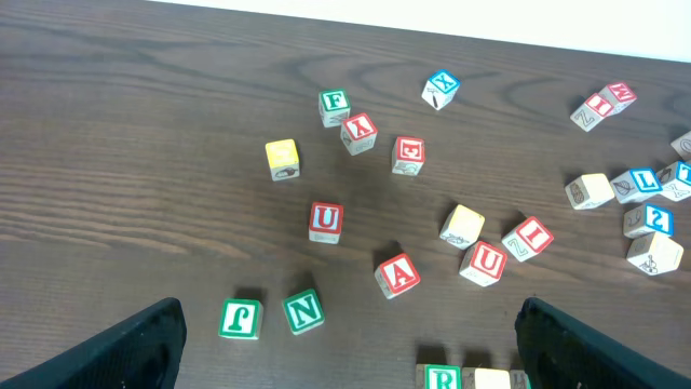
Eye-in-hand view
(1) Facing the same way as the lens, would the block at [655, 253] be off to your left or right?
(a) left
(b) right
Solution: (b)
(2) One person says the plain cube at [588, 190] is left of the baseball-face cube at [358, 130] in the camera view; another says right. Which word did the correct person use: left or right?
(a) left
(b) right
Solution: (b)
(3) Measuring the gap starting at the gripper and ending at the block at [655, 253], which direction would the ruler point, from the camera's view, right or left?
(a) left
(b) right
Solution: (b)
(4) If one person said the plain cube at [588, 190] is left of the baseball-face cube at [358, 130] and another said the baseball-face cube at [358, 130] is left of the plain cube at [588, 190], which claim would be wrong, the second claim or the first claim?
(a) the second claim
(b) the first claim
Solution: (b)
